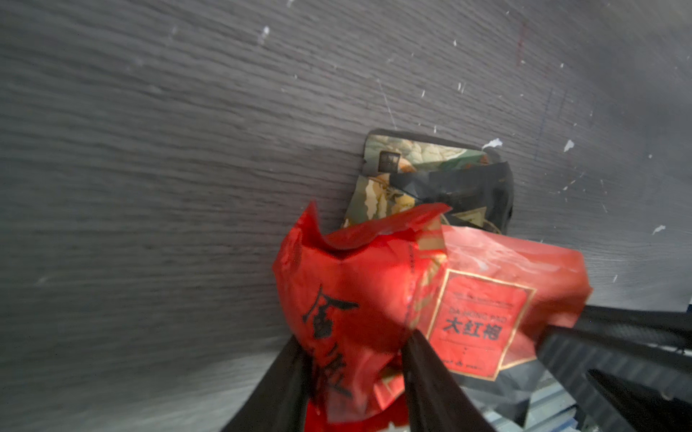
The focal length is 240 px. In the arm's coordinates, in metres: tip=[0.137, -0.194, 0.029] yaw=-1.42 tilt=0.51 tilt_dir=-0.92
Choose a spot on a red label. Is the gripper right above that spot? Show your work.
Red label: pixel (481, 309)
Going straight down, the gripper lands at: (350, 346)
Gap right in the image: about 0.050 m
Gap up in the image: about 0.012 m
Image right, in the arm's axes = (cos(yaw), sin(yaw)) = (cos(-1.42), sin(-1.42)) = (0.150, -0.989)
Image up, in the arm's axes = (-sin(yaw), cos(yaw)) = (0.989, 0.150)
Move = gap right * image right + gap up * image up = 0.050 * (0.150, -0.989) + 0.012 * (0.989, 0.150) = (0.019, -0.048) m
Target = tip + move = (0.137, -0.194) + (0.019, -0.048) = (0.156, -0.242) m
Distance to move = sqrt(0.019^2 + (-0.048)^2) = 0.052 m
Lined up (within 0.02 m)? 0.052 >= 0.02, so no
